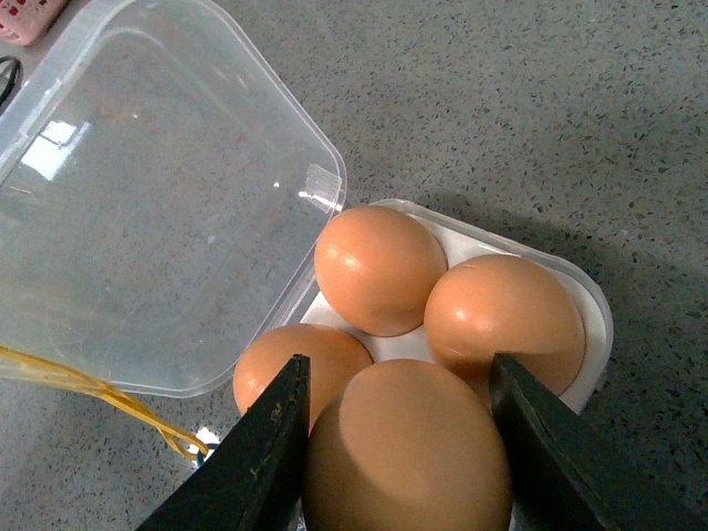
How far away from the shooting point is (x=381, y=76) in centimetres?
26.5

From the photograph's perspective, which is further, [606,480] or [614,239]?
[614,239]

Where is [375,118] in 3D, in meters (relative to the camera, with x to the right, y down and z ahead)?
(0.012, -0.087, 0.251)

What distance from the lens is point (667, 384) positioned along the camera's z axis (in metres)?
0.130

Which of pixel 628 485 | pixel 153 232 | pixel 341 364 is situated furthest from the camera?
pixel 153 232

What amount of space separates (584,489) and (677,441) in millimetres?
87

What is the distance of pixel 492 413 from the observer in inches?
3.64

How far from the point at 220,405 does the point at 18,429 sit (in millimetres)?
217

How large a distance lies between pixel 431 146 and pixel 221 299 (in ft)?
0.485

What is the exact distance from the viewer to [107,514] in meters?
0.238

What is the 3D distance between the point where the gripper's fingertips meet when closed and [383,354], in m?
0.040

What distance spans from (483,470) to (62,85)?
112mm

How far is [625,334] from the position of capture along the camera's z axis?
141 millimetres

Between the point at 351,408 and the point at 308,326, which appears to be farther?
the point at 308,326

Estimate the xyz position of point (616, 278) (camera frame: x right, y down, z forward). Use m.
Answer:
(0.089, 0.002, 0.149)

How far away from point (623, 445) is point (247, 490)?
0.119 m

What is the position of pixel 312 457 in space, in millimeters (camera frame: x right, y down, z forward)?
(-8, 34, 81)

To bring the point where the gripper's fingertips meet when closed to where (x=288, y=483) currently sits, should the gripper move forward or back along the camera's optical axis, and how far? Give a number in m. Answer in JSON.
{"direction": "back", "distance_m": 0.020}

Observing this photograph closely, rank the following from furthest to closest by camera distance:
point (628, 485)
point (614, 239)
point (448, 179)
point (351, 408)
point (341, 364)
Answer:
point (448, 179) > point (614, 239) > point (341, 364) > point (351, 408) > point (628, 485)

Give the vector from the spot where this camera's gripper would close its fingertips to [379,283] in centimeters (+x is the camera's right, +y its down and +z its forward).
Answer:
(-0.1, -1.9, 2.9)

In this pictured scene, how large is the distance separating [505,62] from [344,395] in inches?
7.77

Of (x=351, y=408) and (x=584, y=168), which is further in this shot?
(x=584, y=168)

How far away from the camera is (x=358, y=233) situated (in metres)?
0.133

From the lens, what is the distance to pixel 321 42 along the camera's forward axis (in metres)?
0.321

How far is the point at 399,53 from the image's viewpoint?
0.867ft

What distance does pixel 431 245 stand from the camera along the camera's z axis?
13.7 cm

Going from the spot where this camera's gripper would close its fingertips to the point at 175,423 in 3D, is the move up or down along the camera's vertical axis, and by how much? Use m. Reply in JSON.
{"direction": "down", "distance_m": 0.060}
